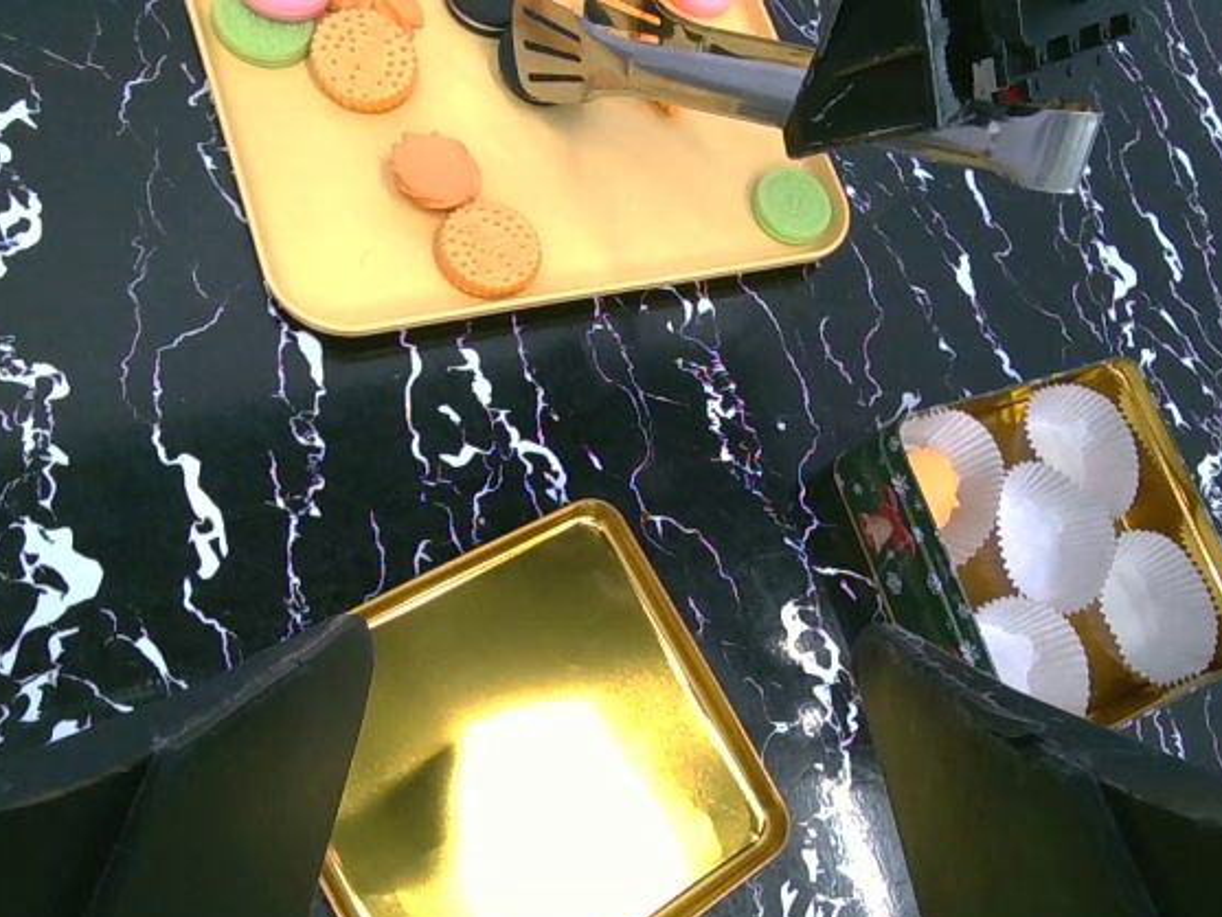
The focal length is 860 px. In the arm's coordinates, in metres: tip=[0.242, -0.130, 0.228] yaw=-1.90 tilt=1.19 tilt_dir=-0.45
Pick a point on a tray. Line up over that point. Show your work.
Tray: pixel (562, 795)
Spot straight below the gripper: (459, 734)
Offset right in the picture ≈ 0.044 m
Offset up in the picture ≈ -0.023 m
Picture right, in the arm's axes = (cos(yaw), sin(yaw)) = (cos(-1.90), sin(-1.90)) = (-0.323, -0.946)
Picture up, in the arm's axes = (-sin(yaw), cos(yaw)) = (0.946, -0.323)
Move = offset right × picture right + offset up × picture up = 0.044 × (-0.323, -0.946) + (-0.023) × (0.946, -0.323) = (-0.036, -0.034) m
Goal = tip + move = (0.242, -0.130) + (-0.036, -0.034) = (0.206, -0.164) m
Length of the move = √((-0.036)² + (-0.034)²) = 0.050 m
Lined up to begin with (within 0.02 m)? 0.050 ≥ 0.02, so no
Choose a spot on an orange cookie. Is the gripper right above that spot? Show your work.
Orange cookie: pixel (483, 242)
Spot straight below the gripper: (459, 734)
Offset right in the picture ≈ -0.007 m (as if seen from straight overhead; perspective puts the point's pixel right of the landing spot)
Offset up in the picture ≈ 0.221 m
Picture right, in the arm's axes = (cos(yaw), sin(yaw)) = (cos(-1.90), sin(-1.90)) = (-0.323, -0.946)
Picture up, in the arm's axes = (-sin(yaw), cos(yaw)) = (0.946, -0.323)
Move = offset right × picture right + offset up × picture up = -0.007 × (-0.323, -0.946) + 0.221 × (0.946, -0.323) = (0.211, -0.065) m
Goal = tip + move = (0.242, -0.130) + (0.211, -0.065) = (0.453, -0.195) m
Length of the move = √(0.211² + (-0.065)²) = 0.221 m
Lined up (within 0.02 m)? 0.221 ≥ 0.02, so no
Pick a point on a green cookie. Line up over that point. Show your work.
Green cookie: pixel (790, 202)
Spot straight below the gripper: (459, 734)
Offset right in the picture ≈ 0.155 m
Offset up in the picture ≈ 0.285 m
Picture right, in the arm's axes = (cos(yaw), sin(yaw)) = (cos(-1.90), sin(-1.90)) = (-0.323, -0.946)
Picture up, in the arm's axes = (-sin(yaw), cos(yaw)) = (0.946, -0.323)
Move = offset right × picture right + offset up × picture up = 0.155 × (-0.323, -0.946) + 0.285 × (0.946, -0.323) = (0.220, -0.239) m
Goal = tip + move = (0.242, -0.130) + (0.220, -0.239) = (0.462, -0.369) m
Length of the move = √(0.220² + (-0.239)²) = 0.325 m
Lined up to begin with (within 0.02 m)? 0.325 ≥ 0.02, so no
